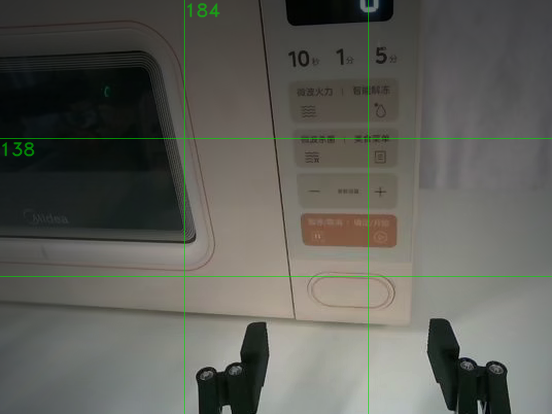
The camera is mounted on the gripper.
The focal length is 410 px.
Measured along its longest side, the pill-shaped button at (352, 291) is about 5.6 cm.
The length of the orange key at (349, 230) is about 5.7 cm.
